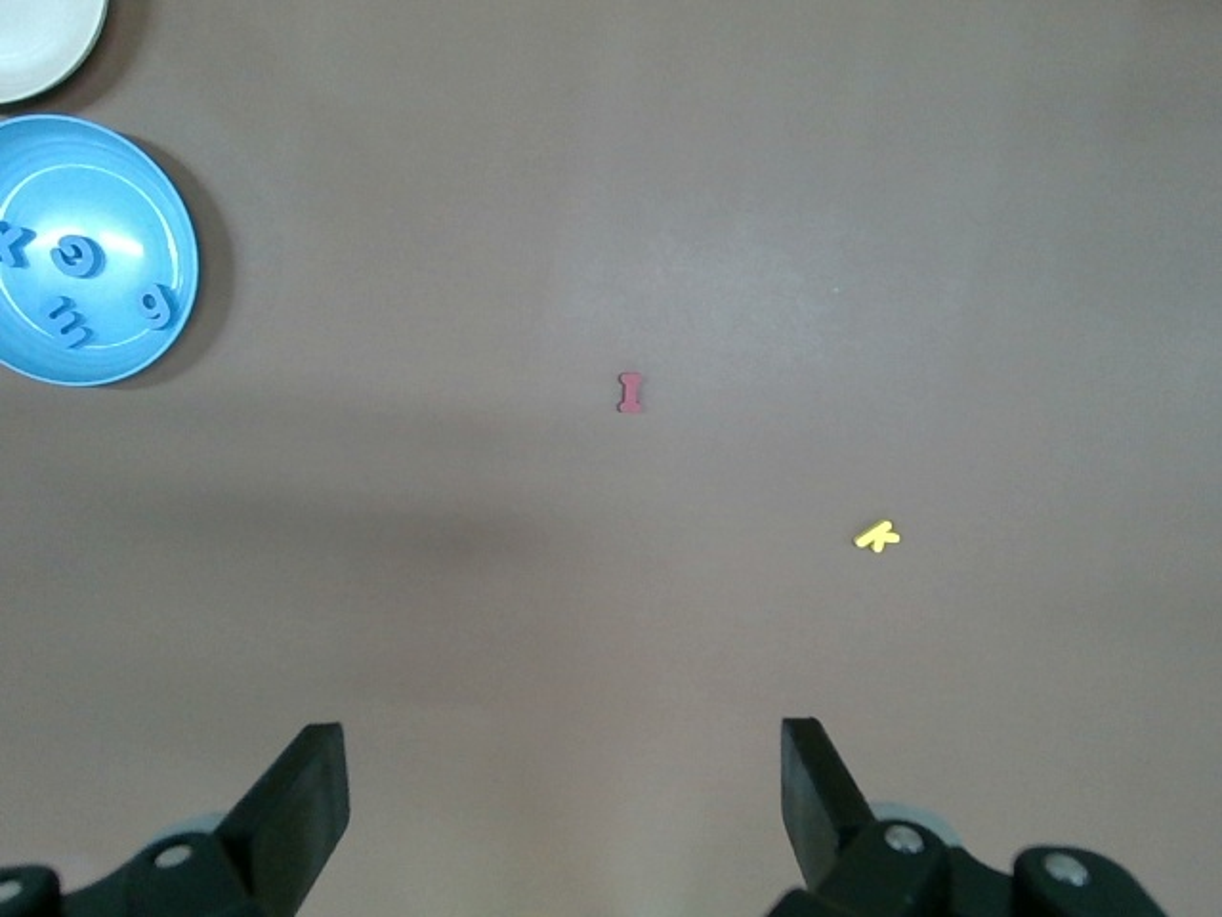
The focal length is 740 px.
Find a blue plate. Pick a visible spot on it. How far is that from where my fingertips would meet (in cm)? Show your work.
Where the fingertips would meet: at (566, 730), depth: about 16.4 cm
Blue plate: at (100, 253), depth: about 57.5 cm
Ahead = object depth - fingertip depth = 57.5 - 16.4 = 41.1 cm
Right of the fingertips: about -39.4 cm
Down from the fingertips: about -22.4 cm
Straight-line distance = sqrt(ahead^2 + right^2 + down^2) = sqrt(41.1^2 + (-39.4)^2 + (-22.4)^2) = 61.2 cm
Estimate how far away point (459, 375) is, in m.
0.602
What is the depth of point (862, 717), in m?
0.659
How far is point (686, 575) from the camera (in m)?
0.633
